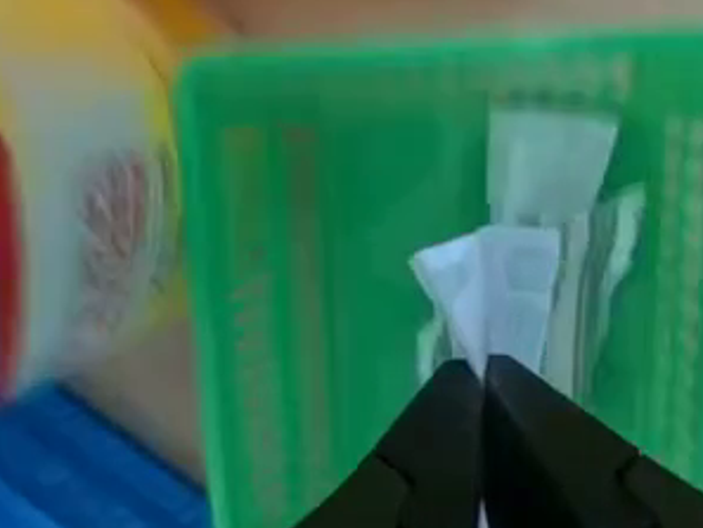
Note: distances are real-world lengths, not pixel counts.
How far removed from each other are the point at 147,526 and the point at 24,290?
12.0 cm

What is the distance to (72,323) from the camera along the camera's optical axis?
0.16 metres

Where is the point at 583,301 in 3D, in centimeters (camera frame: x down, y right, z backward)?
(1.0, 6.1, -19.6)

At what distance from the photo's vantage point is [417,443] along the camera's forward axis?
0.08 m

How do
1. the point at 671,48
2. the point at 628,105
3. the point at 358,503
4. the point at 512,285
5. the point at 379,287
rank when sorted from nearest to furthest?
the point at 358,503 < the point at 512,285 < the point at 671,48 < the point at 628,105 < the point at 379,287

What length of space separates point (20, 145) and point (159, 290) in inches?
2.28

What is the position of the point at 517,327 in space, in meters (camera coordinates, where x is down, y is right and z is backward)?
(0.009, 0.025, -0.113)

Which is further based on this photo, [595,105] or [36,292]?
[595,105]

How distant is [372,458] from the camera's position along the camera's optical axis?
7.3 cm

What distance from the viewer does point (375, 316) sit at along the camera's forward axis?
230 millimetres

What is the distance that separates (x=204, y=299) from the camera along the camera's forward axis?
0.19 meters

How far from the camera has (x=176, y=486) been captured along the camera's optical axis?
261 mm

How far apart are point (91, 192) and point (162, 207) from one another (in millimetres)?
24

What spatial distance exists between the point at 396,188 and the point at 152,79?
0.253 feet

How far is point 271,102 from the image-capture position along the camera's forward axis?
19.5 cm

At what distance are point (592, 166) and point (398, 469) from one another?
0.14 meters

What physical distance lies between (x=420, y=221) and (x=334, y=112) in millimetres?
40

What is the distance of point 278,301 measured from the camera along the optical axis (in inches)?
8.41

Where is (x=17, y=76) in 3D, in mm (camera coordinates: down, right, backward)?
(-32, -57, -135)

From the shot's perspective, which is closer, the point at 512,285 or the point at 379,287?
the point at 512,285

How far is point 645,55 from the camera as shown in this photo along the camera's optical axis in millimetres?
148

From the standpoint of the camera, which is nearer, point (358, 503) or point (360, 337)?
point (358, 503)

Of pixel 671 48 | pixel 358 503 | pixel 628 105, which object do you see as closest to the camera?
pixel 358 503
